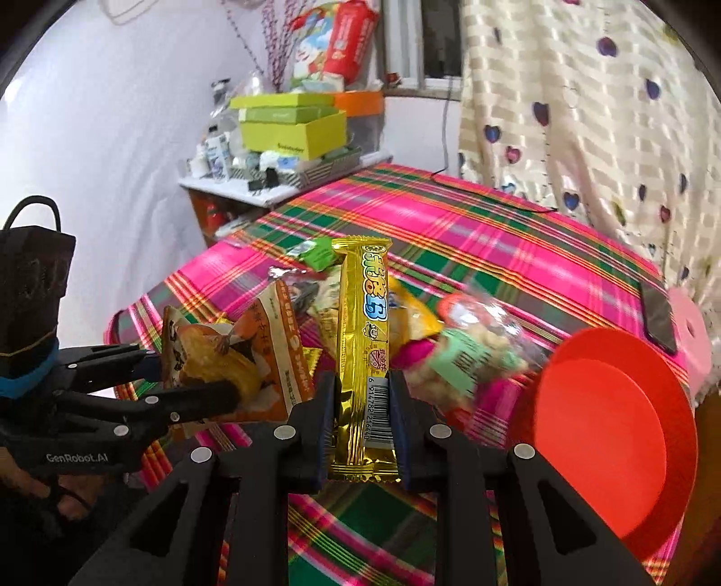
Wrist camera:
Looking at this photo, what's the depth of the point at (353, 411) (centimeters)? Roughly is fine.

roughly 11 centimeters

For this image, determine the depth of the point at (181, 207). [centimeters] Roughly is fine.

roughly 97 centimeters

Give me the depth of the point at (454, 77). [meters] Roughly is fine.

roughly 0.56 meters

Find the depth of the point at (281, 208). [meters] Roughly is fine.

roughly 0.50 meters

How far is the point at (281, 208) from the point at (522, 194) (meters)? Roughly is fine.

roughly 0.56 meters

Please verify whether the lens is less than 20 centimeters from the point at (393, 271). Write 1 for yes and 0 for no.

0

